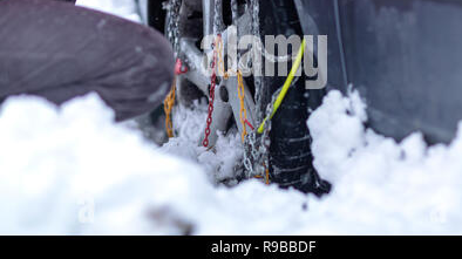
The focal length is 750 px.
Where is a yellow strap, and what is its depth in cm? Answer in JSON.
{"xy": [285, 86], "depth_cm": 155.5}
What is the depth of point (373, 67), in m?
1.36
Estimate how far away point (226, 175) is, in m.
1.79
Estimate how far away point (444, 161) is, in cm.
126.4
